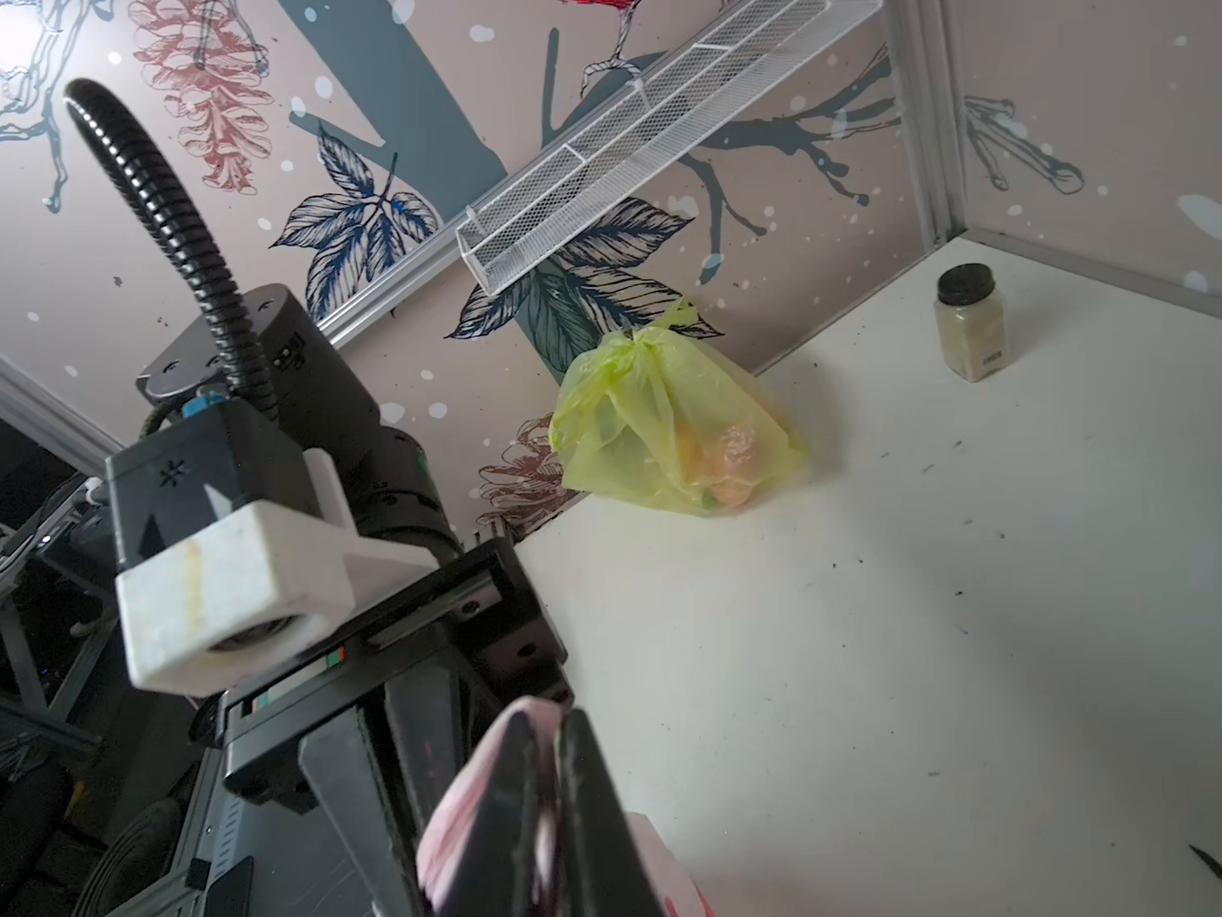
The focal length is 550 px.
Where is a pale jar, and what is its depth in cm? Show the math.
Pixel: (968, 328)
Edge pixels: (964, 264), (978, 381)
Size in pixels = sqrt((978 - 964)**2 + (381 - 264)**2) = 118 px
Physical size ~ 11.3 cm
Distance = focal length * physical size / size in pixels = 550 * 11.3 / 118 = 52.7 cm
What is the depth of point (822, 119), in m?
0.656
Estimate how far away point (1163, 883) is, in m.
0.307
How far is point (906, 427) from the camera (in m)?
0.567
